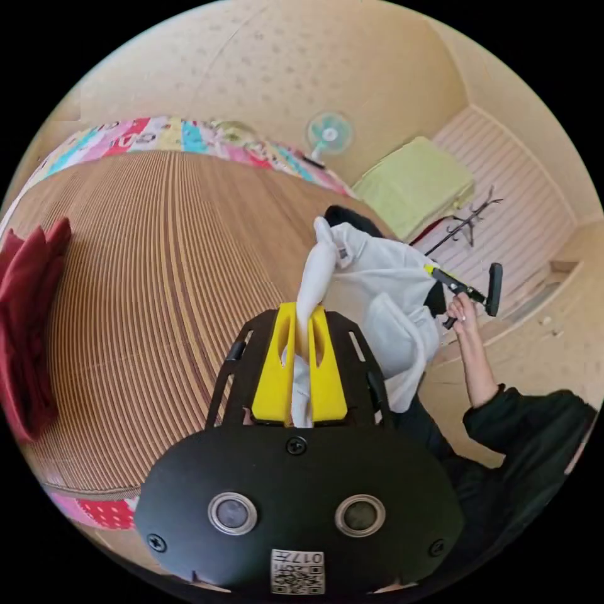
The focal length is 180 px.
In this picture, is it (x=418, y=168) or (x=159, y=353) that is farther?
(x=418, y=168)

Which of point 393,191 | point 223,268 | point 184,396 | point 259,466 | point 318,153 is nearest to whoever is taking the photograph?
point 259,466

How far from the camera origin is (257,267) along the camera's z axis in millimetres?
332

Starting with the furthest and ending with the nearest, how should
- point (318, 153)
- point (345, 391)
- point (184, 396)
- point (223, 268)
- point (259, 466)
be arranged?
point (318, 153), point (223, 268), point (184, 396), point (345, 391), point (259, 466)

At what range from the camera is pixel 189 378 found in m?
0.178

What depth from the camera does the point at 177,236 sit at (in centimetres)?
26.2

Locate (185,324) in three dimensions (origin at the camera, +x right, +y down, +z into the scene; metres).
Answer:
(-0.159, 0.021, 0.207)

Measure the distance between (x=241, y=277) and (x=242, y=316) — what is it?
3.00 inches

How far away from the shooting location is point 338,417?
0.200ft

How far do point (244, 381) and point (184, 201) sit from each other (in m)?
0.437

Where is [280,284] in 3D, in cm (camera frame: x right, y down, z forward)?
(-4.6, -4.7, 34.2)

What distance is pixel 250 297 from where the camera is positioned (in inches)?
11.31

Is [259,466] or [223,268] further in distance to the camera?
[223,268]

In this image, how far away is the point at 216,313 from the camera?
9.48 inches

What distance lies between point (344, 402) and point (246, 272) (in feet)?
0.959

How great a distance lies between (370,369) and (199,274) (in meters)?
0.279

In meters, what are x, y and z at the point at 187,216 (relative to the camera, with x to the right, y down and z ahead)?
(-0.244, -0.193, 0.294)

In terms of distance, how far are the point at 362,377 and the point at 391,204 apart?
7.292 ft

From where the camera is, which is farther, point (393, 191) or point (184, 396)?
point (393, 191)

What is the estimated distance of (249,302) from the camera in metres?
0.283

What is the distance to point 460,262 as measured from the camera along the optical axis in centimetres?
168.7

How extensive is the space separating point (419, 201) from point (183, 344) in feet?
7.382

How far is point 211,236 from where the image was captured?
0.996 feet
